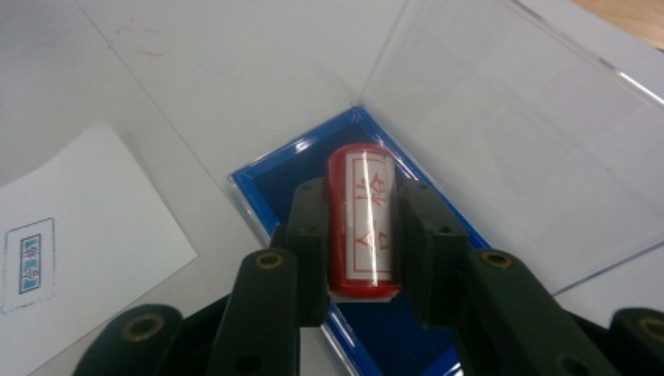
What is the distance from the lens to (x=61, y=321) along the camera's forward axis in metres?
0.157

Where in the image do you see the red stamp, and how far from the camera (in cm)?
[362, 224], 8.9 cm

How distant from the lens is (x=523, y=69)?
0.230 metres

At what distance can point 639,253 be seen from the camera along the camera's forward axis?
6.88 inches

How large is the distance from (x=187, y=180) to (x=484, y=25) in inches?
9.28

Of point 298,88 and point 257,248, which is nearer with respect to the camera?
point 257,248

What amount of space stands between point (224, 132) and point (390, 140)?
100mm

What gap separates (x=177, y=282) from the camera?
0.546ft

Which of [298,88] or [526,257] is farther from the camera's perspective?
[298,88]

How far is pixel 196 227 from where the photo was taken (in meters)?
0.179

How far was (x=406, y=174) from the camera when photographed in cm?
17.7

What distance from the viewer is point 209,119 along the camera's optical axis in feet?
0.694

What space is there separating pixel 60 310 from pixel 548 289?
0.771 feet

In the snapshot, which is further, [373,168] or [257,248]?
[257,248]

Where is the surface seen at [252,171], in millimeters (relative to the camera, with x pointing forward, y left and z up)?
(176, 40, 8)

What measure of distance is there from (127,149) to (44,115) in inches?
2.60

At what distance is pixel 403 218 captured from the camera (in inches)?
3.51

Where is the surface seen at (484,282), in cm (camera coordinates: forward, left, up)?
(6.4, -2.9, -1.8)
